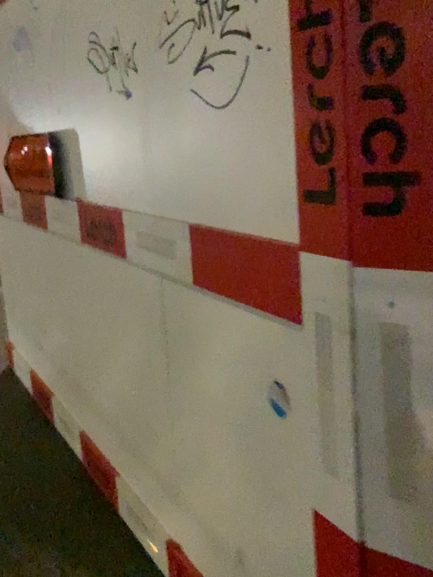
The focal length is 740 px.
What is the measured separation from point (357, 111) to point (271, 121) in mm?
279

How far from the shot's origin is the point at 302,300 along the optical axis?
51.4 inches

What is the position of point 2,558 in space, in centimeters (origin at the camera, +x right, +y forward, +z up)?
(-71, 249, -91)

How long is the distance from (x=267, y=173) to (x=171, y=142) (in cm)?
49

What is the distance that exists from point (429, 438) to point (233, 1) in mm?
887

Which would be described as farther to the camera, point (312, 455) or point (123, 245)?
point (123, 245)

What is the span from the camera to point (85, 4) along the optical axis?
7.43ft

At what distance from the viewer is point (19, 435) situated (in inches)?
139

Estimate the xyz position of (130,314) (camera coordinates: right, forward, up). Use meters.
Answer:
(-0.27, 2.32, -0.08)

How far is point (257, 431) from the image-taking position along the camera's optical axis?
1.61 m

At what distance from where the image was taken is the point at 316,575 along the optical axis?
1.47 meters

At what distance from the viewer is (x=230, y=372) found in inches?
66.7

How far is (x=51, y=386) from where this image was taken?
366 cm

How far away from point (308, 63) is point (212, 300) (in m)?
0.70

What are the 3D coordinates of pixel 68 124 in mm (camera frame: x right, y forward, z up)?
(-529, 2667, 584)

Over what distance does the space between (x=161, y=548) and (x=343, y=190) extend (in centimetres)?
158

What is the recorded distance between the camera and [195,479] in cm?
201

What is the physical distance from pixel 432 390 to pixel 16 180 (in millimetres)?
2904

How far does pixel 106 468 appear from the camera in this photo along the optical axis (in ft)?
9.46
